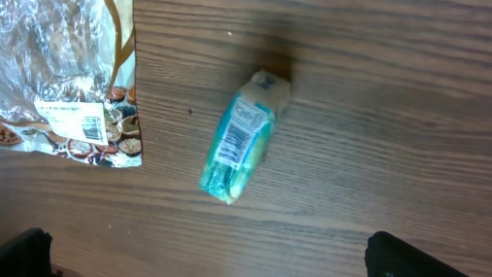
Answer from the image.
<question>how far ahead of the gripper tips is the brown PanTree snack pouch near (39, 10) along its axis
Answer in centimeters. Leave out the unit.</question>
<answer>15.2</answer>
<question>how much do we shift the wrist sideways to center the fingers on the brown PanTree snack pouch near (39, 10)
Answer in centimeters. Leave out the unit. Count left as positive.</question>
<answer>+12.1</answer>
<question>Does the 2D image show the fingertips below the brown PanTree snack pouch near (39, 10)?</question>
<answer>yes</answer>
